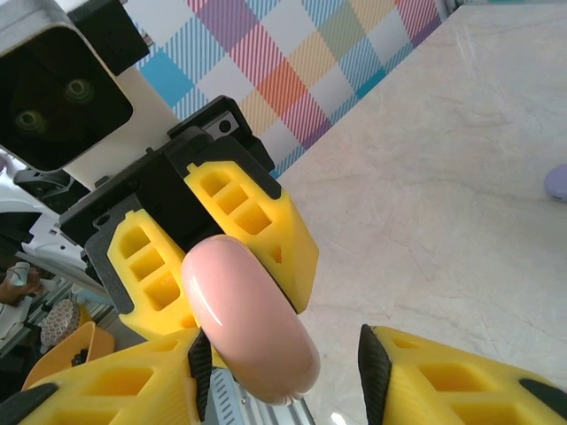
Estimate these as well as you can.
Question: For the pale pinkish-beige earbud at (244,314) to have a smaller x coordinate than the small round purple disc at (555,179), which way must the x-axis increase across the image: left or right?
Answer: right

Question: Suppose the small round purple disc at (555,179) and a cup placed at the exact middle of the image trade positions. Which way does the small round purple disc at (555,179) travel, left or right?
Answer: left

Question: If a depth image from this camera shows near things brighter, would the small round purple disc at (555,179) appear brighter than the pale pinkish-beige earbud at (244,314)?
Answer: no

